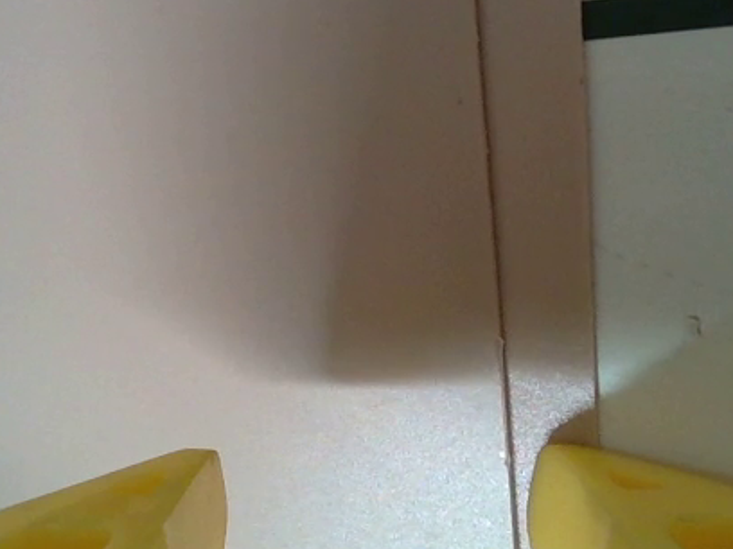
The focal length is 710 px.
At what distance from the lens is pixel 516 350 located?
87mm

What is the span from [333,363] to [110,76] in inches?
2.49

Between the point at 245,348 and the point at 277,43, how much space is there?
0.172 feet

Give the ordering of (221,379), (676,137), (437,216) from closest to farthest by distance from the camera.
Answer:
(676,137) → (437,216) → (221,379)

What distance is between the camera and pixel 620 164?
2.83 inches

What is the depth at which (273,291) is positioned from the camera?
0.114 meters

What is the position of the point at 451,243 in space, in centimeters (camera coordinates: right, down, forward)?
(1.1, -0.4, 8.8)

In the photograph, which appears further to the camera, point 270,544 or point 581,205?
point 270,544

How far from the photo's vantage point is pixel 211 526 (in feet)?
0.297

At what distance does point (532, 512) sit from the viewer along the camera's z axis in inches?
3.74

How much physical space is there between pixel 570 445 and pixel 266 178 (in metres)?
0.056

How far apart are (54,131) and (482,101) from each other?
0.093 m

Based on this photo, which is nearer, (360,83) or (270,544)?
(360,83)

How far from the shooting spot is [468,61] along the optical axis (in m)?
0.078

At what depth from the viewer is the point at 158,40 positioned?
0.363ft

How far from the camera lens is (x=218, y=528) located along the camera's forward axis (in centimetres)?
9.4

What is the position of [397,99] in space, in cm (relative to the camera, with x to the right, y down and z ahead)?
(0.4, -2.1, 8.6)

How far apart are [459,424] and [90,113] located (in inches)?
3.36

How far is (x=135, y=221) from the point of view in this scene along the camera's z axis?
0.427 ft

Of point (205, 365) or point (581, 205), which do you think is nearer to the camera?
point (581, 205)

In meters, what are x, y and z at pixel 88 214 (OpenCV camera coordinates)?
(-0.054, -0.012, 0.137)

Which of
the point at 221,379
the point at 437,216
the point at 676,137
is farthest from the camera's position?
the point at 221,379
